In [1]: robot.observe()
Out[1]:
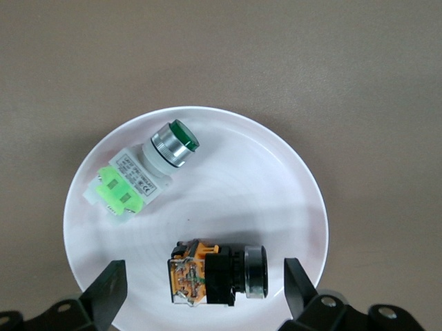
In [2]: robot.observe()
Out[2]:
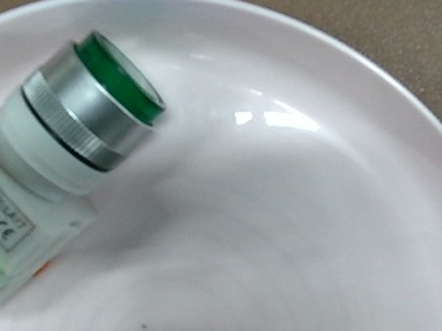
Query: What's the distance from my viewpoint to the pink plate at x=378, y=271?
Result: 5.3 in.
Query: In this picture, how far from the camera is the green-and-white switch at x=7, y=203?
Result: 4.6 in.
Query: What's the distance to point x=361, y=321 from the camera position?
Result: 5.3 in.
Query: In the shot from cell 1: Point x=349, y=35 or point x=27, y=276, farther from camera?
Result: Point x=27, y=276.
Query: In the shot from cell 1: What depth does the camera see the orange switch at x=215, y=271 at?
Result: 7.0 in.
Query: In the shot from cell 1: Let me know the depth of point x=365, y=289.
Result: 8.2 in.
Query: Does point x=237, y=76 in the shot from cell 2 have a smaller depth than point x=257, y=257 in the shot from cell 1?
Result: Yes.
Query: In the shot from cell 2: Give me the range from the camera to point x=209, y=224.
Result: 5.5 in.
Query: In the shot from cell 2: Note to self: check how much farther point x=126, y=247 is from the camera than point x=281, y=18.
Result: 0.9 in.
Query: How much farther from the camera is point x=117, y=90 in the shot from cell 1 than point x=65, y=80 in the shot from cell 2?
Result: 2.7 in.
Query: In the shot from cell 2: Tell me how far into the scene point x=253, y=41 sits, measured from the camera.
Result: 5.1 in.
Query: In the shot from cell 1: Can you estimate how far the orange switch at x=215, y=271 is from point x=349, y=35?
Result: 7.1 in.
